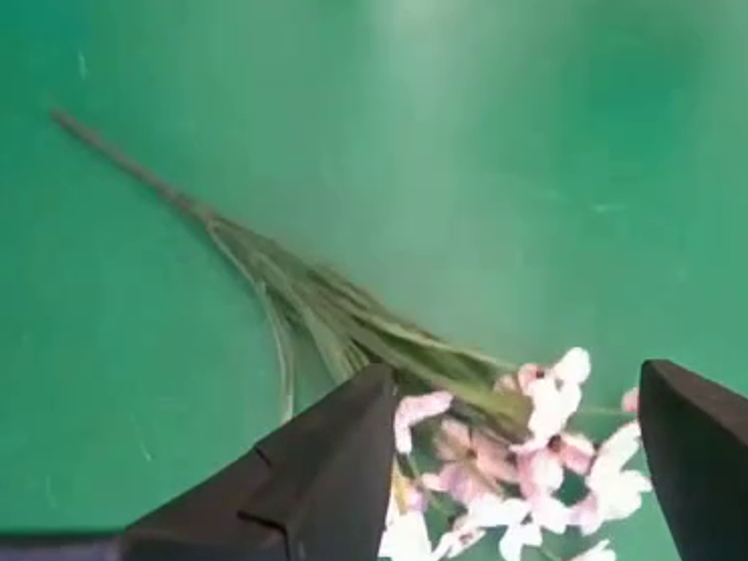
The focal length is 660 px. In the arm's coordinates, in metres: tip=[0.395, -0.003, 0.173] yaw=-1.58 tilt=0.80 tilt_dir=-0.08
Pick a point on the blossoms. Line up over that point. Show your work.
Blossoms: at (507, 471)
Going straight down, the gripper lands at: (440, 511)
Error right in the picture ~ 0.025 m
Error up in the picture ~ 0.013 m
Picture right, in the arm's axes = (cos(yaw), sin(yaw)) = (cos(-1.58), sin(-1.58)) = (-0.009, -1.000)
Picture up, in the arm's axes = (-sin(yaw), cos(yaw)) = (1.000, -0.009)
Move = error right * picture right + error up * picture up = 0.025 * (-0.009, -1.000) + 0.013 * (1.000, -0.009) = (0.013, -0.025) m
Goal = tip + move = (0.395, -0.003) + (0.013, -0.025) = (0.408, -0.028) m
Length of the move = sqrt(0.013**2 + (-0.025)**2) = 0.028 m
Lined up already (within 0.02 m)? 0.028 >= 0.02, so no
